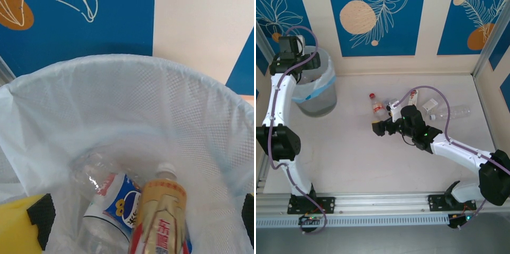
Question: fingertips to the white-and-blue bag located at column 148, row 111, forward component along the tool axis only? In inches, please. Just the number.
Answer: 6.1

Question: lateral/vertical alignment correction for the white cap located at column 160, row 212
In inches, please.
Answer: 0.7 right, then 4.6 down

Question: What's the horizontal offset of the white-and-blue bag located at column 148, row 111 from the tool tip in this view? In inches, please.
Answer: 0.1 right

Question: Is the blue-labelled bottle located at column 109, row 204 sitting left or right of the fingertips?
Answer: left

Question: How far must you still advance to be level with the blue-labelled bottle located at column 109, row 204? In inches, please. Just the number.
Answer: 5.2

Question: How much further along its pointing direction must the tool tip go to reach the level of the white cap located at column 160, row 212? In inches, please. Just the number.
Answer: 4.0

